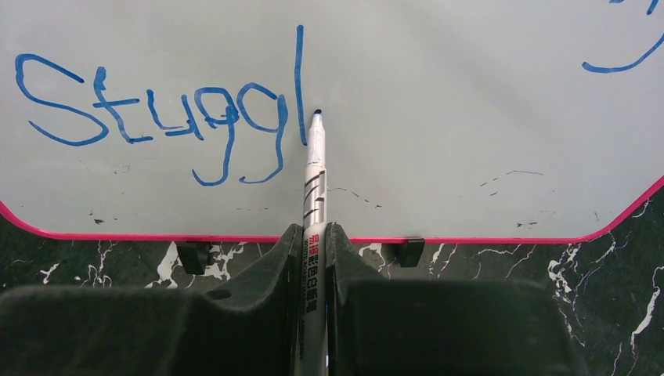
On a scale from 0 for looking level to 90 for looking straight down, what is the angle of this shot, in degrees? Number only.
80

